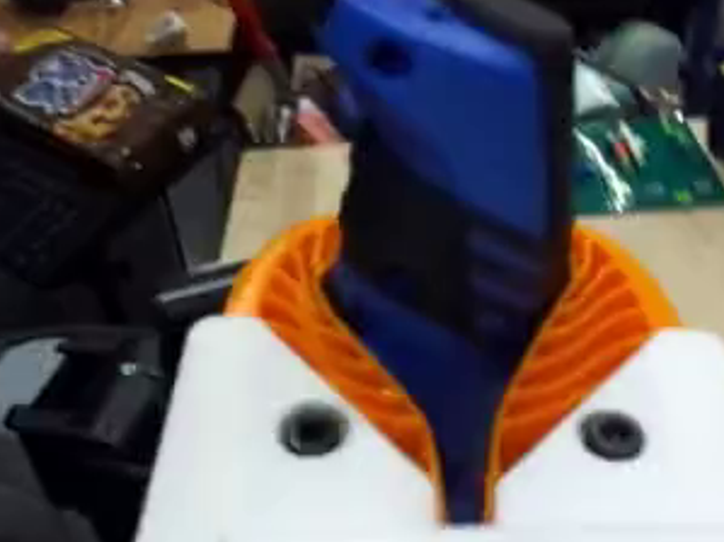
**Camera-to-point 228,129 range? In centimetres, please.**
~98.2 centimetres

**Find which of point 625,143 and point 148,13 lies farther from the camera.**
point 148,13

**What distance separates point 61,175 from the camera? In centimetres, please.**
~95.1 centimetres

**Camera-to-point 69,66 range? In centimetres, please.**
~102.4 centimetres

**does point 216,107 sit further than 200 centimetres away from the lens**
no

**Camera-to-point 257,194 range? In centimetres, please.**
~90.2 centimetres

